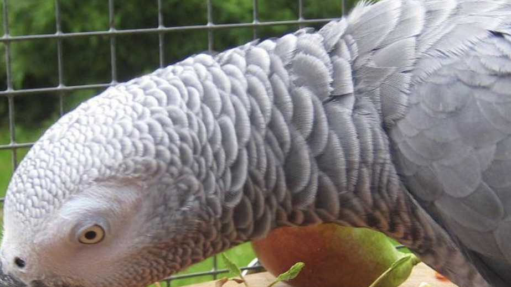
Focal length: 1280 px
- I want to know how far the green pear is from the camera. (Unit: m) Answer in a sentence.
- The green pear has a depth from the camera of 0.387 meters.
